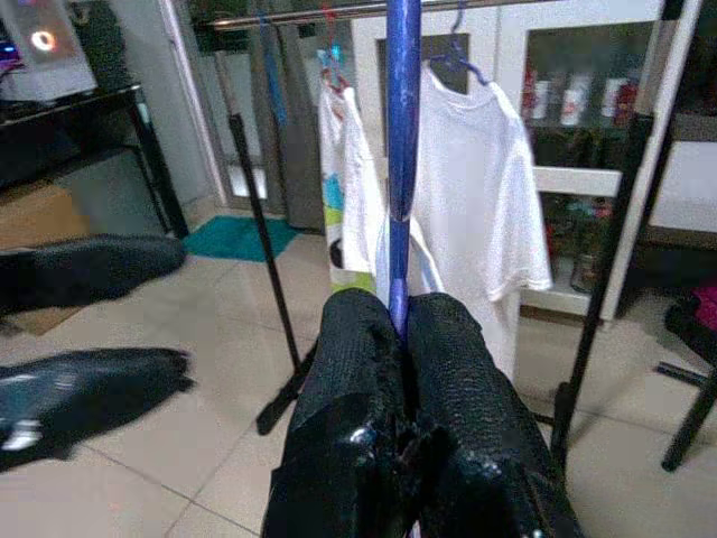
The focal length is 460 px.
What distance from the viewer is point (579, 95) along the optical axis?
999 mm

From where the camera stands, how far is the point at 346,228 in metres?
0.748

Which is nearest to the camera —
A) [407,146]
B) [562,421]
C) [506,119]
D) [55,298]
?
[407,146]

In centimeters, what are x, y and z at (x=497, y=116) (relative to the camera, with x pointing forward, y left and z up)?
(58.7, -18.6, 19.4)

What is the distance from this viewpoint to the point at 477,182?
0.671 meters

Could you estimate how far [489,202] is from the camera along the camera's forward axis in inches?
25.77

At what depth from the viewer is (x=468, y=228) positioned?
28.67 inches

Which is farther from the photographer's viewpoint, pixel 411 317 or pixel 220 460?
pixel 220 460

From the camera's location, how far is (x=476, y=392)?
6.2 centimetres

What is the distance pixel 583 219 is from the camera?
3.637 ft

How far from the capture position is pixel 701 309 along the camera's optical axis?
1.086 meters

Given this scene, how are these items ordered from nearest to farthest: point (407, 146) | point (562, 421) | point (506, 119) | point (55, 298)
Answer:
1. point (407, 146)
2. point (55, 298)
3. point (506, 119)
4. point (562, 421)

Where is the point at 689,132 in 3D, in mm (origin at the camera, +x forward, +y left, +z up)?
(932, -695, 275)

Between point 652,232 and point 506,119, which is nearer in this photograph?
point 506,119

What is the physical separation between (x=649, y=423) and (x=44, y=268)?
1.174 meters

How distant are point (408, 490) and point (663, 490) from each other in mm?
1095

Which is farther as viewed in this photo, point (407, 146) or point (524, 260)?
point (524, 260)

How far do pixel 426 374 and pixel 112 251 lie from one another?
0.171 m

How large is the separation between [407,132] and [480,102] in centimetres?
59.5

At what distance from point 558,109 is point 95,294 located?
1089mm

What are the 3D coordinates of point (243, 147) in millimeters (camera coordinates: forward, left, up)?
(922, 225, 239)

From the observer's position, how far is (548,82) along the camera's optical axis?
40.36 inches
